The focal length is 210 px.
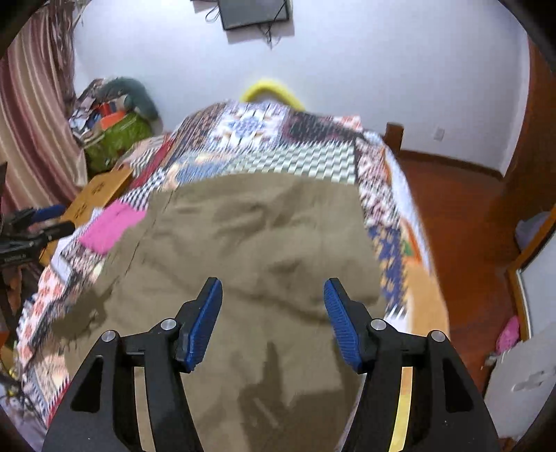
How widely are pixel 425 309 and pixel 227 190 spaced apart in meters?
0.337

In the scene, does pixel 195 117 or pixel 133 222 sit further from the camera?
pixel 195 117

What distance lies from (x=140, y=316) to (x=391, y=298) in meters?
0.295

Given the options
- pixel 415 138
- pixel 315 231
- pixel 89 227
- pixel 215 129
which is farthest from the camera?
pixel 415 138

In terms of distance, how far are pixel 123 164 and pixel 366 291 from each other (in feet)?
3.582

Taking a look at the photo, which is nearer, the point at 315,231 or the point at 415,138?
the point at 315,231

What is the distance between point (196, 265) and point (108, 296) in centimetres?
13.9

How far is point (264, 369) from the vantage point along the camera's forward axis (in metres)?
0.181

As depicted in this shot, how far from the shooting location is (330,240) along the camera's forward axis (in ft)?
0.831

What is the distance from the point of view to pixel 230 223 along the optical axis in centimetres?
29.0

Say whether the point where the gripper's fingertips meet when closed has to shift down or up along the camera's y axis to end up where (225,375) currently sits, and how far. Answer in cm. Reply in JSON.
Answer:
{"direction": "down", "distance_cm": 10.2}

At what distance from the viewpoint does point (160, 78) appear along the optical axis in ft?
3.720

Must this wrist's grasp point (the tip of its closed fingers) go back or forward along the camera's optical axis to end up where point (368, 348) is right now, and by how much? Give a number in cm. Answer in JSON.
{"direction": "back", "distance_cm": 6.5}

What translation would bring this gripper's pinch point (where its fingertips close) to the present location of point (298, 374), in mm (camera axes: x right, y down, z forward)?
(25, 105, 46)

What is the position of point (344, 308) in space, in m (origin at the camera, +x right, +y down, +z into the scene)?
(0.032, 0.034, 0.086)

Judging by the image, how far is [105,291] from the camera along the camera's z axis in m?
0.226

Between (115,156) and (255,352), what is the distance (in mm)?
1655

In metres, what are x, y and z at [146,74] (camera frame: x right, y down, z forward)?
(-0.955, -1.186, 1.097)

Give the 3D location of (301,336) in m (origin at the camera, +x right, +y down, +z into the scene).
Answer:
(0.030, 0.108, 0.201)

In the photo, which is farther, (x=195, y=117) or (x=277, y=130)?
(x=195, y=117)

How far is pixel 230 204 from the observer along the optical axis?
1.022 ft

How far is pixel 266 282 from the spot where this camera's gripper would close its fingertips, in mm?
111

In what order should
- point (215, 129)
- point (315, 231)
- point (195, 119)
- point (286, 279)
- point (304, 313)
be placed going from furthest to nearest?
point (195, 119) > point (215, 129) > point (315, 231) > point (286, 279) > point (304, 313)

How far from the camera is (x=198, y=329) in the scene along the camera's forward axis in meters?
0.075

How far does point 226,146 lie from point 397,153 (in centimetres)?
66.5

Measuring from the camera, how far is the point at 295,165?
42.6 centimetres

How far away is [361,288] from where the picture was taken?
21.4 centimetres
